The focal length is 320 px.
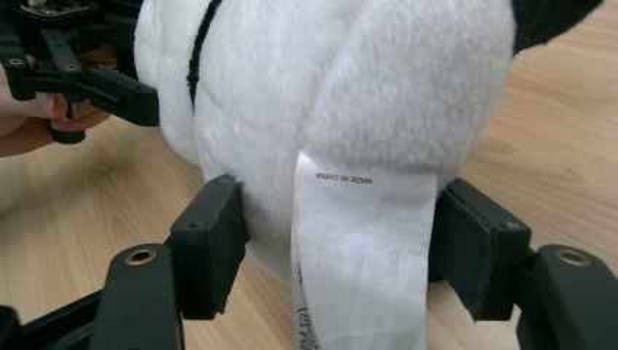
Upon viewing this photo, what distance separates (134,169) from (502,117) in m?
0.31

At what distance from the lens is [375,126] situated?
0.231 ft

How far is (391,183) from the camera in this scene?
0.245 feet

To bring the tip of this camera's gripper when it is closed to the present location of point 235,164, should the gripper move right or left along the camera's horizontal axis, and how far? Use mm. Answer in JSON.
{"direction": "left", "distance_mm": 31}

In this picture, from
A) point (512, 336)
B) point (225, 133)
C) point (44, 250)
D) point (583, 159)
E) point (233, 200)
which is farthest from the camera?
point (44, 250)

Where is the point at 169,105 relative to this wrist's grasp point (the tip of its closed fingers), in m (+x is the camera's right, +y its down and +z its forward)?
(-0.080, -0.042, 0.051)

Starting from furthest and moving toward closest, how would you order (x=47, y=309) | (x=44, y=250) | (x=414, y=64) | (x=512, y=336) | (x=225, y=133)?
(x=44, y=250), (x=47, y=309), (x=512, y=336), (x=225, y=133), (x=414, y=64)

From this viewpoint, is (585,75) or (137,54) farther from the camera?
(585,75)

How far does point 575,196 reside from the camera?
0.17 m

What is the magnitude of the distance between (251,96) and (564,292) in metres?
0.09

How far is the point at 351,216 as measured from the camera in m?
0.08

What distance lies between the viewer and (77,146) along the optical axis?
1.173 feet

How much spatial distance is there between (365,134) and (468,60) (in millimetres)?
33

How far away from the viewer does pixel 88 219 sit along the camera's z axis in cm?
27.8

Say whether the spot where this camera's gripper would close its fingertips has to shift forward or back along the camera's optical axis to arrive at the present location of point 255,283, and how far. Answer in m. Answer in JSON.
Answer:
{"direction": "forward", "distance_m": 0.081}

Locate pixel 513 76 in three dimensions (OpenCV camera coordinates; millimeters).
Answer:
(148, -71, 227)

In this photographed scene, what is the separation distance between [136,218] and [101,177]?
0.09 metres

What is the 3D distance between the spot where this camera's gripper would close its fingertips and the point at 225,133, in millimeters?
44

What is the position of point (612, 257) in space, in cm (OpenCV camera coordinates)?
(14.2, 3.9, 14.8)

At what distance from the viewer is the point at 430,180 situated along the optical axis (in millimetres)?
75

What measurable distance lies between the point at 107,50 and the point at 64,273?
0.18m

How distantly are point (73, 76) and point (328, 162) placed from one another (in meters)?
0.16

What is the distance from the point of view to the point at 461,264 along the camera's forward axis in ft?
0.25

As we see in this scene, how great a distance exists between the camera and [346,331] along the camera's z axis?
0.07 metres

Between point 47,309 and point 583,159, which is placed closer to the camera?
point 583,159

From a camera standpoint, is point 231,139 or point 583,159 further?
point 583,159

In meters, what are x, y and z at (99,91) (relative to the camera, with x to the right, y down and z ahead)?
(-0.113, -0.045, 0.171)
